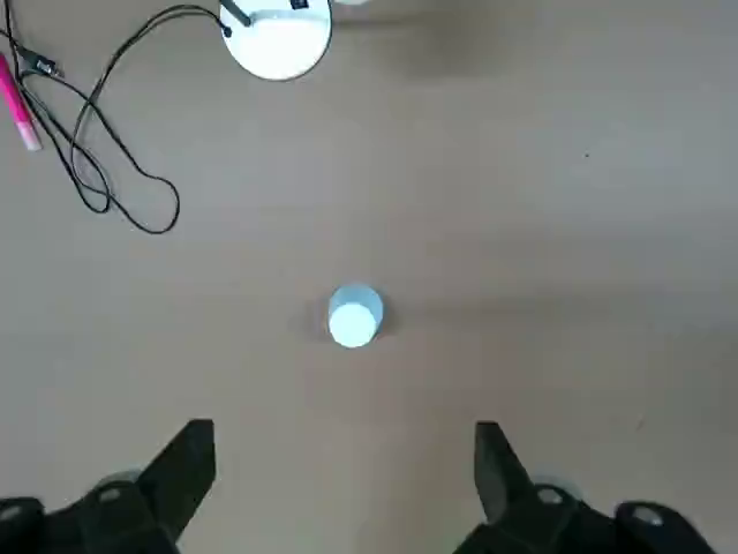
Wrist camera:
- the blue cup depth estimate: 55 centimetres
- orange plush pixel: not in this picture
